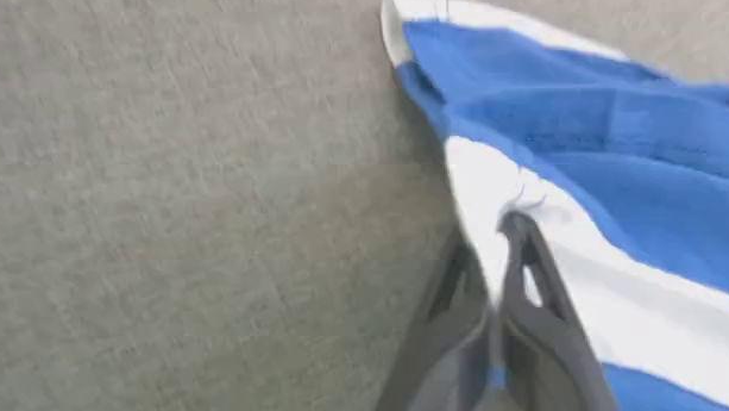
The surface at (353, 328) and the surface at (398, 310) sit about 1.3 cm from each other.
The surface at (591, 20) and the surface at (388, 131) sit about 10.3 cm from each other.
The surface at (341, 83) and the surface at (409, 73) sit about 2.1 cm from each other.
For the surface at (409, 73) versus the surface at (353, 328), closer to the camera is the surface at (353, 328).
The surface at (398, 310) appears at a camera distance of 15.5 cm.
From the lens, the surface at (293, 135) is about 16.0 cm away.
The surface at (388, 131) sits 16.9 cm from the camera.
Between the surface at (341, 83) and the surface at (591, 20), the nearer to the camera turns out to be the surface at (341, 83).
